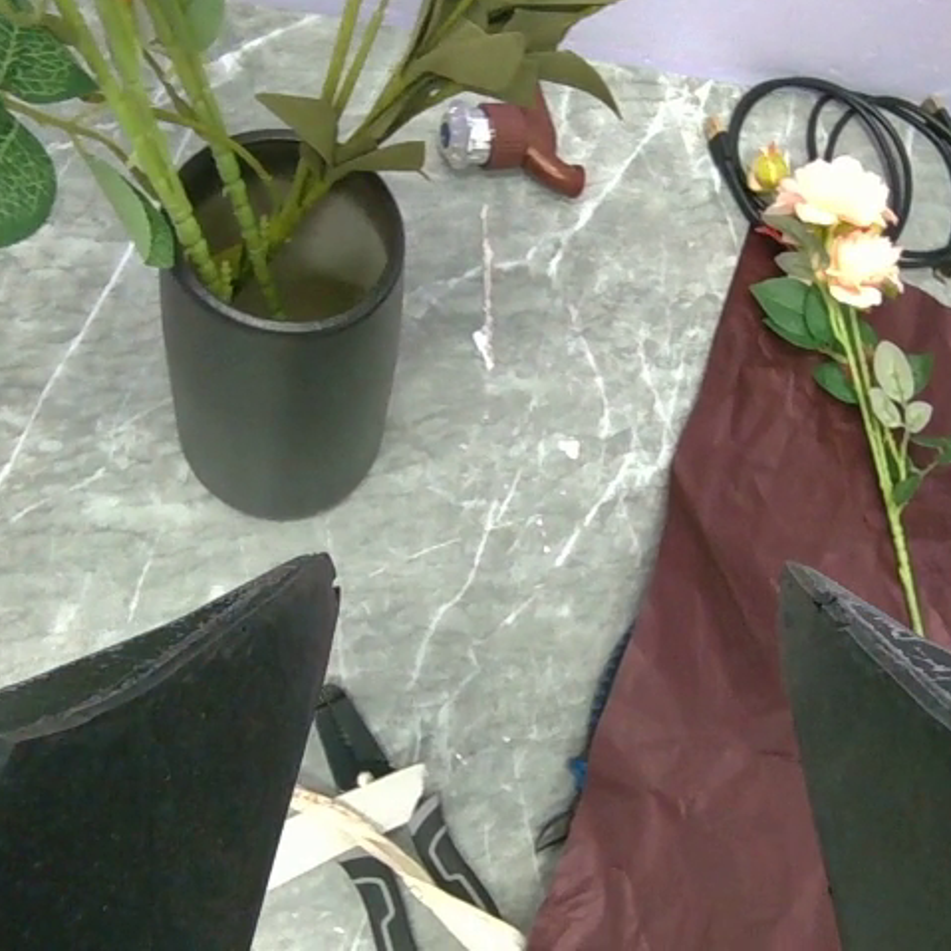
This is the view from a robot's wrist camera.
If the flower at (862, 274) stays put, does the vase need a nudge closer to the camera or farther from the camera to meet it? -> Farther
Would moving the flower left or right bring it to the horizontal centre of the image? -> Left
one word, left or right: which side of the vase is the flower on in the picture? -> Right
